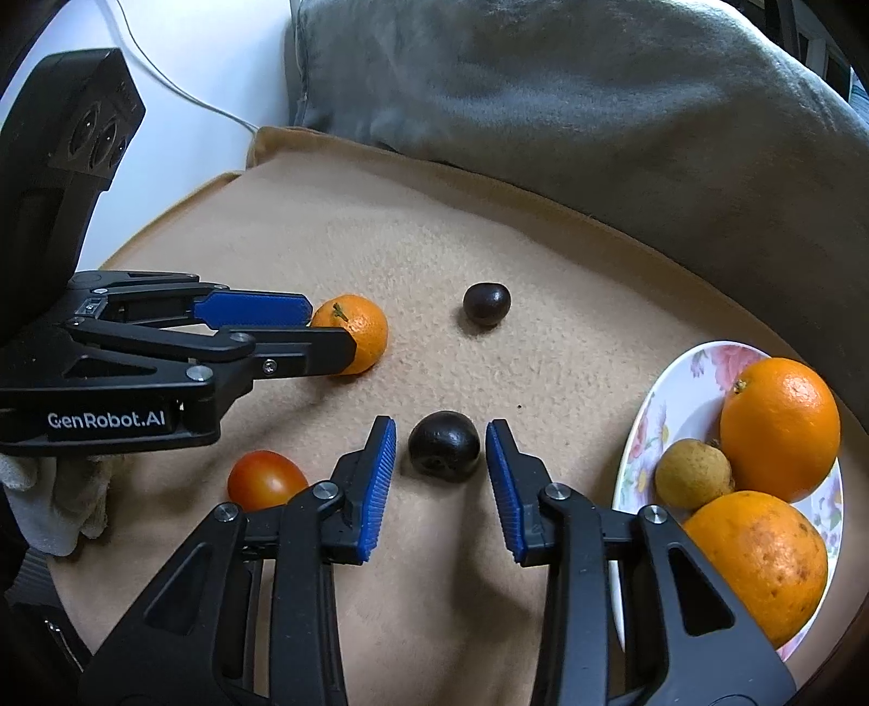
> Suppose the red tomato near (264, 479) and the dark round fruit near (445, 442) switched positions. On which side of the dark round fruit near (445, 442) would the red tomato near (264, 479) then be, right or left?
right
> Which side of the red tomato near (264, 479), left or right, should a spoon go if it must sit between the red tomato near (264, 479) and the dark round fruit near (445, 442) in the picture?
right
